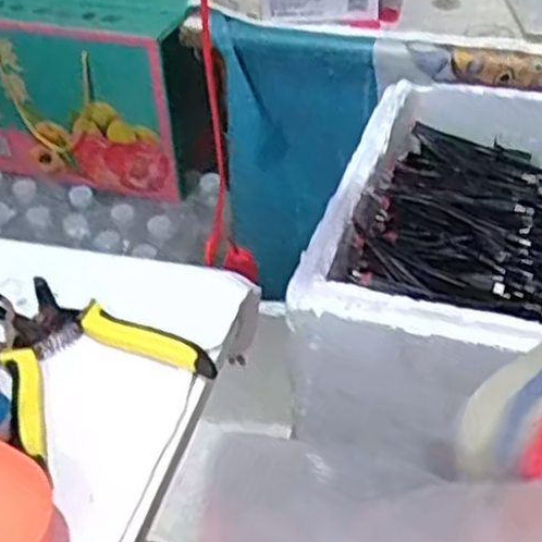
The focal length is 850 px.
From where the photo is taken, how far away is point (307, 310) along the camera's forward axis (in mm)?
592

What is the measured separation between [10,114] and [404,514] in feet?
3.31

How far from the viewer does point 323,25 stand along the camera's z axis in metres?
0.83

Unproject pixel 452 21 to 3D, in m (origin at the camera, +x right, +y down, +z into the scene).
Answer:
(0.179, -0.247, 0.824)

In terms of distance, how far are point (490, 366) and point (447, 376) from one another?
0.03 m

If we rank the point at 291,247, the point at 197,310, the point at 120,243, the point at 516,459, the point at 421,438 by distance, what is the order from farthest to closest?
1. the point at 120,243
2. the point at 291,247
3. the point at 421,438
4. the point at 197,310
5. the point at 516,459

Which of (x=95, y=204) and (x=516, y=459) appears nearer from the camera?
(x=516, y=459)

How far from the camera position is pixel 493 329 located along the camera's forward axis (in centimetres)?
55.8

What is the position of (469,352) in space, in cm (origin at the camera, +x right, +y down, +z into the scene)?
(13.3, 5.4, 56.5)

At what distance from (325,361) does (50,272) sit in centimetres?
20.3

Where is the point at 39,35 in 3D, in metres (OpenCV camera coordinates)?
(-0.274, -0.279, 1.017)

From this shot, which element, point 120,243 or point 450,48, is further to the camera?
point 120,243

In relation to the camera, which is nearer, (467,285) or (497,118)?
(467,285)

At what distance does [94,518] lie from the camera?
448 millimetres

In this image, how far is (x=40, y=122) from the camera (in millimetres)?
1107

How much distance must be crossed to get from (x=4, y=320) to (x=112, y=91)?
528 mm

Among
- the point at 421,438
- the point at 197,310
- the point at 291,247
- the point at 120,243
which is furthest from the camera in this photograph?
the point at 120,243

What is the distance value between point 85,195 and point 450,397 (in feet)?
2.29

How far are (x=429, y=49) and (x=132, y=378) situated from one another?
17.35 inches

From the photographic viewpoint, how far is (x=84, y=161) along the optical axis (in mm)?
1126

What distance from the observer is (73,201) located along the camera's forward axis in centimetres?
116.6

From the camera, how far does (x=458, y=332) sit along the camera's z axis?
563mm

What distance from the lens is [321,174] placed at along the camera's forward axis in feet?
2.99
